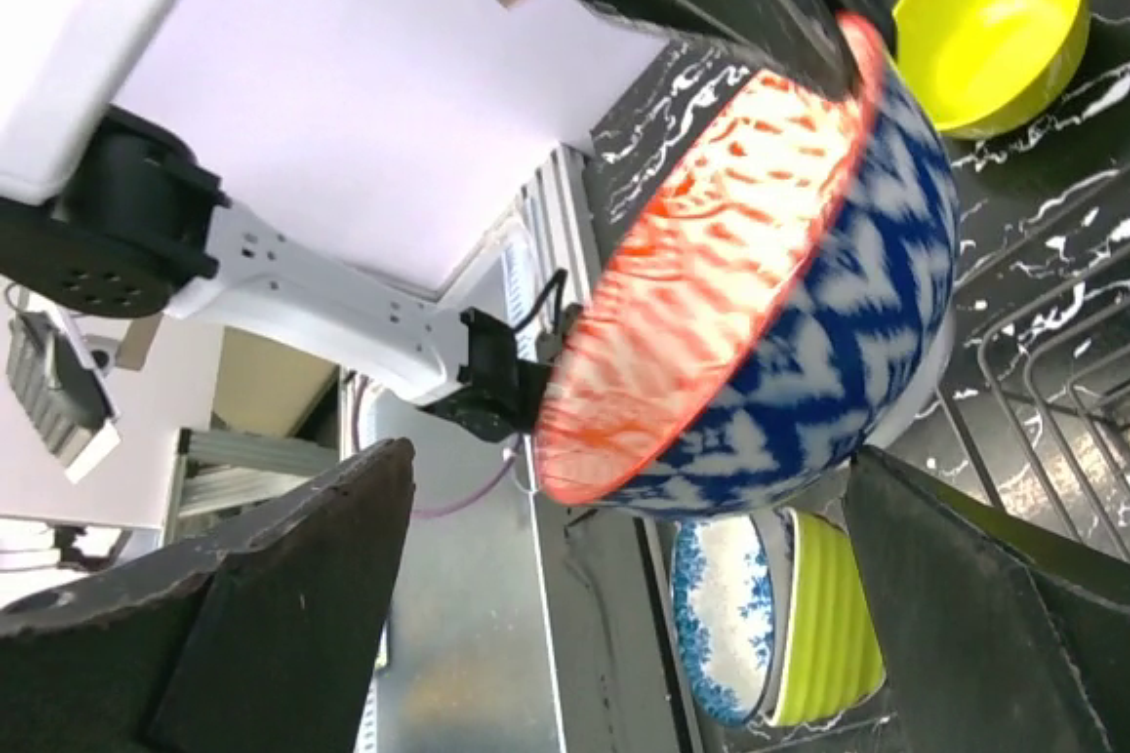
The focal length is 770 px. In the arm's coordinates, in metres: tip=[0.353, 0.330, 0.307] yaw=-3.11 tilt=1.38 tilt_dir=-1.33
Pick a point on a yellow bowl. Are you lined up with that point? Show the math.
Yellow bowl: at (990, 18)
Going straight down, the gripper lands at: (1128, 587)
Offset right in the image ≈ 0.014 m (measured parallel to the ground, though from here the point appears left of the landing spot)
Offset up in the image ≈ 0.313 m
Image right, in the arm's axes = (cos(yaw), sin(yaw)) = (cos(-3.11), sin(-3.11)) = (-1.000, -0.032)
Image up, in the arm's axes = (-sin(yaw), cos(yaw)) = (0.032, -1.000)
Move = offset right × image right + offset up × image up = 0.014 × (-1.000, -0.032) + 0.313 × (0.032, -1.000) = (-0.004, -0.313) m
New position = tip + move = (0.353, 0.330) + (-0.004, -0.313) = (0.349, 0.017) m
Length of the move = √((-0.004)² + (-0.313)²) = 0.313 m
Lined up (within 0.02 m)? 0.313 ≥ 0.02, so no
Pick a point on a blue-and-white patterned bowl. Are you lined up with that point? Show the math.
Blue-and-white patterned bowl: at (705, 311)
Going straight down, the gripper lands at: (1128, 587)
Offset right in the image ≈ -0.010 m
Offset up in the image ≈ 0.050 m
Image right, in the arm's axes = (cos(yaw), sin(yaw)) = (cos(-3.11), sin(-3.11)) = (-1.000, -0.032)
Image up, in the arm's axes = (-sin(yaw), cos(yaw)) = (0.032, -1.000)
Move = offset right × image right + offset up × image up = -0.010 × (-1.000, -0.032) + 0.050 × (0.032, -1.000) = (0.012, -0.050) m
New position = tip + move = (0.353, 0.330) + (0.012, -0.050) = (0.365, 0.280) m
Length of the move = √(0.012² + (-0.050)²) = 0.051 m
Lined up (within 0.02 m)? 0.051 ≥ 0.02, so no
